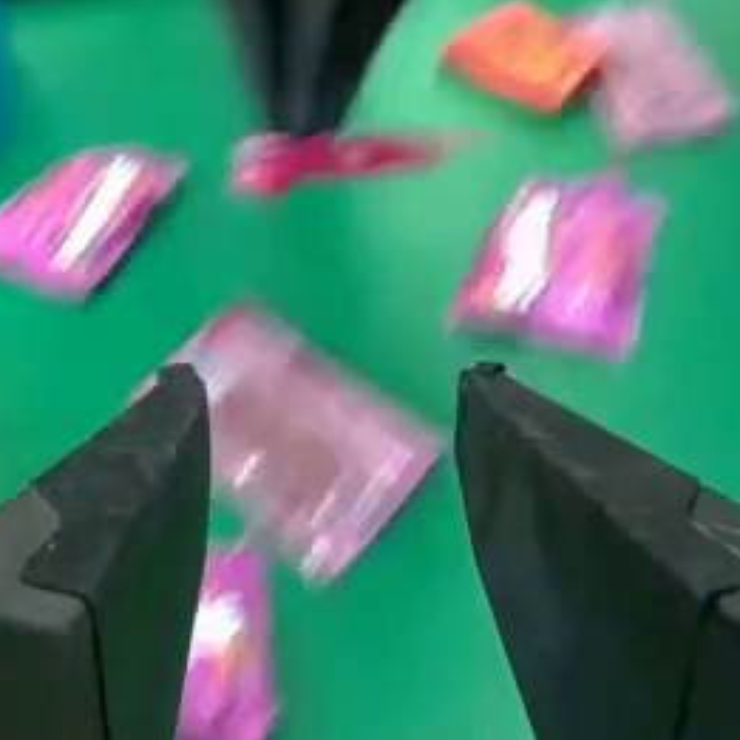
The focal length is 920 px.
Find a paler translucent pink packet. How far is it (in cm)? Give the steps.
Location: (557, 284)
Edges: (485, 240), (643, 274)
Apparent span = √((643 - 485)² + (274 - 240)²) = 162 px
Real span ≈ 6.4 cm
Depth = focal length × real span / apparent span = 920 × 6.4 / 162 = 36.3 cm
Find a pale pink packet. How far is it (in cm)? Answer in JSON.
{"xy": [58, 236], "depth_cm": 43.2}
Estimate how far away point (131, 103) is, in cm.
51.5
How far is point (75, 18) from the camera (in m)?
0.590
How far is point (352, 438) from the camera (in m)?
0.338
